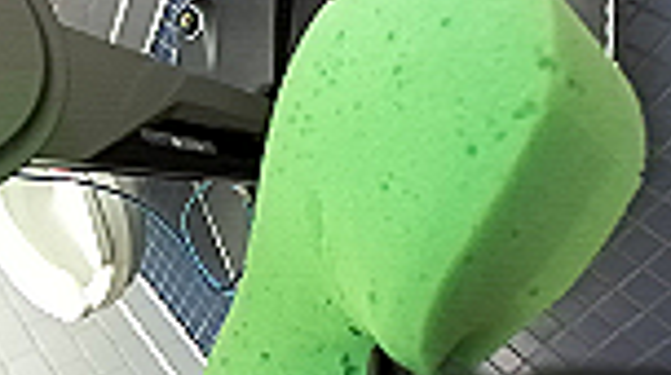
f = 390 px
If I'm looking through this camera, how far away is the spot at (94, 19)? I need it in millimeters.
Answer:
About 1065 millimeters from the camera.
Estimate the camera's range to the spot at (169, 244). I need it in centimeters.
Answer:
117.8 centimeters.
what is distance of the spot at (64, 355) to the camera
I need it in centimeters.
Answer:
That's 106.6 centimeters.
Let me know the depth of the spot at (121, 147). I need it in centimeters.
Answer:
Looks like 25.6 centimeters.
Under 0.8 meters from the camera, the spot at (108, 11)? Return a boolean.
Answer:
False
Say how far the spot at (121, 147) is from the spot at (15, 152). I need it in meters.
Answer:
I get 0.080 meters.
